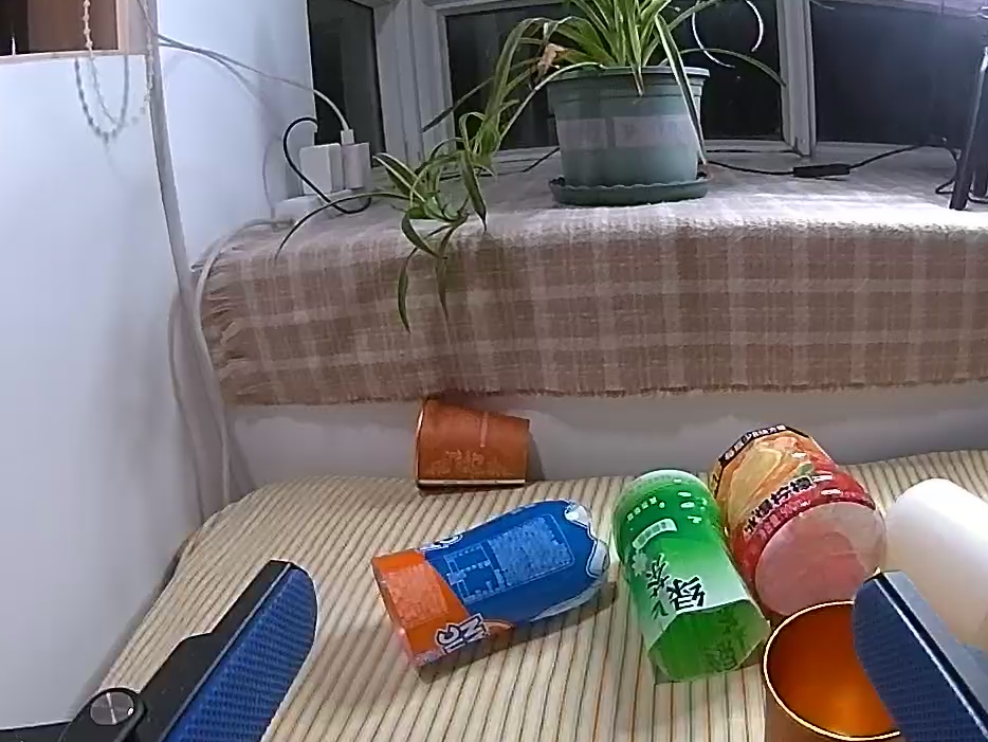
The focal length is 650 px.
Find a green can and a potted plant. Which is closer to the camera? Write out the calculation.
Green can: pixel (683, 586), depth ≈ 30.0 cm
Potted plant: pixel (629, 130), depth ≈ 51.1 cm
Compare the depths: 30.0 < 51.1
Closer to the camera: green can
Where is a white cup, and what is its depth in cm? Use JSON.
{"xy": [965, 565], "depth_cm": 28.1}
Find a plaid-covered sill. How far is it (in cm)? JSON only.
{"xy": [683, 288], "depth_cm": 46.3}
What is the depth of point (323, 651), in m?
0.339
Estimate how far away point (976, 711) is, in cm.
6.5
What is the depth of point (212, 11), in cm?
47.4
